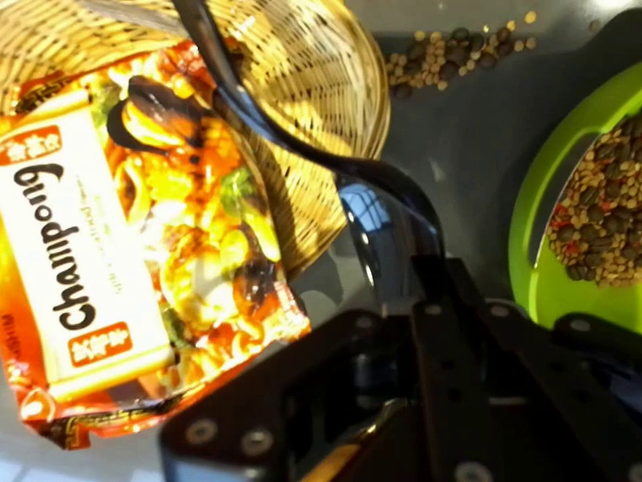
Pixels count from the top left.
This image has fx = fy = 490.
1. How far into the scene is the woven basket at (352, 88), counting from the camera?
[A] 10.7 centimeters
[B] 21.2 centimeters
[B] 21.2 centimeters
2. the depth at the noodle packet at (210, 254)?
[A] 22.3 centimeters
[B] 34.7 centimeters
[A] 22.3 centimeters
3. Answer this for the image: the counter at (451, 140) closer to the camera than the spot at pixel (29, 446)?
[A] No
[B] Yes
[B] Yes
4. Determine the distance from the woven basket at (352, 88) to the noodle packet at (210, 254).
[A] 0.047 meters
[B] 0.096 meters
[B] 0.096 meters
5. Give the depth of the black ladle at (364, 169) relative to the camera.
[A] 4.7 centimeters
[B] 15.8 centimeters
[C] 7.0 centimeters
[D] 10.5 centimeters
[B] 15.8 centimeters
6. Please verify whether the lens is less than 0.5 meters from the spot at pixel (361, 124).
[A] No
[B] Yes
[B] Yes
